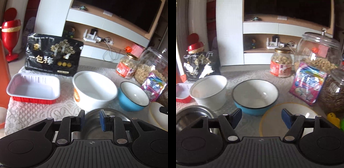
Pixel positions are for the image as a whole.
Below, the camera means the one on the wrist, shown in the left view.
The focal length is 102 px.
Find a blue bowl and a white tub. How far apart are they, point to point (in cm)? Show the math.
Blue bowl: pixel (133, 97), depth: about 42.6 cm
White tub: pixel (94, 90), depth: about 40.6 cm
Difference in the image plane: about 17.7 cm
Depth difference = 42.6 - 40.6 = 2.0 cm
Distance = sqrt(difference in the image plane^2 + depth difference^2) = sqrt(17.7^2 + 2.0^2) = 17.8 cm
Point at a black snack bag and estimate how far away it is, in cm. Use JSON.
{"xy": [52, 55], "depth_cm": 36.5}
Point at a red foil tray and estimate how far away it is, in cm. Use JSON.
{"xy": [33, 89], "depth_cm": 31.5}
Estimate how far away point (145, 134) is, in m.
0.063
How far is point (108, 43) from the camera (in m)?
1.963
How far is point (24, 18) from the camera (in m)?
1.077
